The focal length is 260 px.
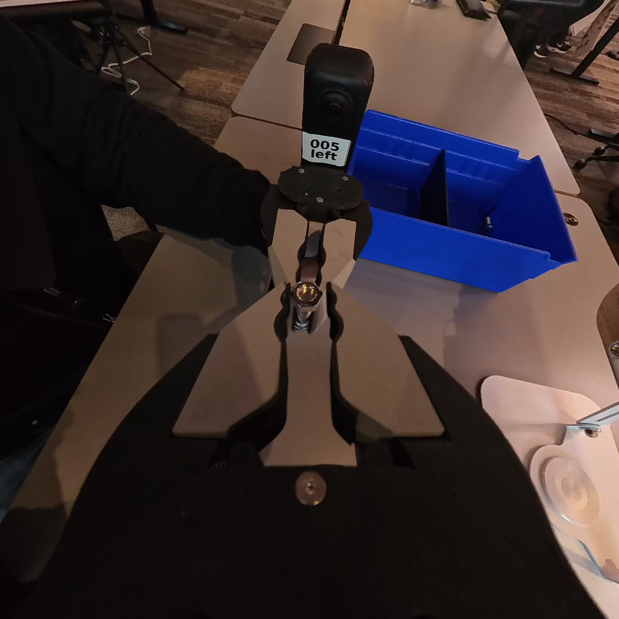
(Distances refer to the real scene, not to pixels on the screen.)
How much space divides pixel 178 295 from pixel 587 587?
0.52 metres

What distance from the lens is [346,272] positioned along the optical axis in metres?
0.19

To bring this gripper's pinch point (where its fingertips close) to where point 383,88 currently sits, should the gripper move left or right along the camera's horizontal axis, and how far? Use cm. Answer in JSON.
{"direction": "right", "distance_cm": 18.5}

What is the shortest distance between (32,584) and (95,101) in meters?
0.46

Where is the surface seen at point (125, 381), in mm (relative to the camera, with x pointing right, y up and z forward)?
(-196, -76, 277)

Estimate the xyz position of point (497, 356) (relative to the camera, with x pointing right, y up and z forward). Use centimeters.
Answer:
(25.6, -6.3, 35.2)

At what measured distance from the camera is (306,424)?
282mm

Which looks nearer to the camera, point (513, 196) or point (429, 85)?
point (513, 196)

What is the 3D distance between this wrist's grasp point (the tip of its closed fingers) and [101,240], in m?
0.38

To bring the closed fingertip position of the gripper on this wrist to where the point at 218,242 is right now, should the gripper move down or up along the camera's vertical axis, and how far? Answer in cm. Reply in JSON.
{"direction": "up", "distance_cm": 8.1}

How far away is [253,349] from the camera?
0.289ft

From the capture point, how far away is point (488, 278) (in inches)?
14.61

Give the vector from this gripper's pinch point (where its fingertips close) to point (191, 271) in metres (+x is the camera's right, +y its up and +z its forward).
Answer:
(-0.156, 0.035, 0.193)

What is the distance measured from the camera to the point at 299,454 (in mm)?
269

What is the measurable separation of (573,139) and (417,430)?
353.0cm

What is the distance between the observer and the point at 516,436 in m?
0.30

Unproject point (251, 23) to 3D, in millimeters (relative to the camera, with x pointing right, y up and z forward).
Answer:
(-549, 2699, 2450)

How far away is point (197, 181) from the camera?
31.6 cm

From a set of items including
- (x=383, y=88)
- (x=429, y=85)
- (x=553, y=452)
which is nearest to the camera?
(x=553, y=452)

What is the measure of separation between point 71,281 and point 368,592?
43.2 cm

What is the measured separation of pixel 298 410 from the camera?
0.943 feet

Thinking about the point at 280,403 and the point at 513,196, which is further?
the point at 513,196

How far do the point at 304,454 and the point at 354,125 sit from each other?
0.981 ft

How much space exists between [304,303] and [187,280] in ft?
0.82

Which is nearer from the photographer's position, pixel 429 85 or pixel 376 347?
pixel 376 347

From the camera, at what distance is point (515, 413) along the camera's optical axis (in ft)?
1.04

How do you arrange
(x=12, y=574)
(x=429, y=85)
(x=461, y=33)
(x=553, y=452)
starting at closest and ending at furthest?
(x=12, y=574), (x=553, y=452), (x=429, y=85), (x=461, y=33)
